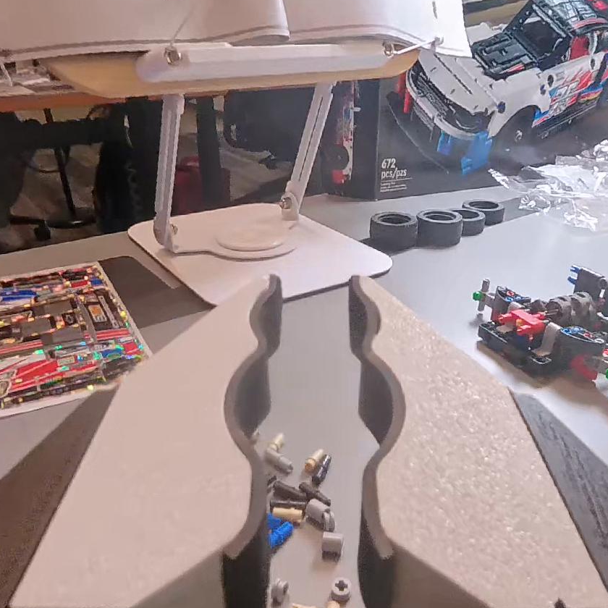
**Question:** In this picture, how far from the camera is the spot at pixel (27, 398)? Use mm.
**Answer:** 323

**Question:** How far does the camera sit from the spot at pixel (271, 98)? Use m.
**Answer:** 2.053

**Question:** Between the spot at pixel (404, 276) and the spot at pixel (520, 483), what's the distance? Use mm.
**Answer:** 405

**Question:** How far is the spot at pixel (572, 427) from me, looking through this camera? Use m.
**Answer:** 0.296

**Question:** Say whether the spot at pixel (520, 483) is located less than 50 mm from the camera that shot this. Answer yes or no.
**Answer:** no

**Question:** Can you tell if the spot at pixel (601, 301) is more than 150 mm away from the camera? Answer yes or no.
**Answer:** yes

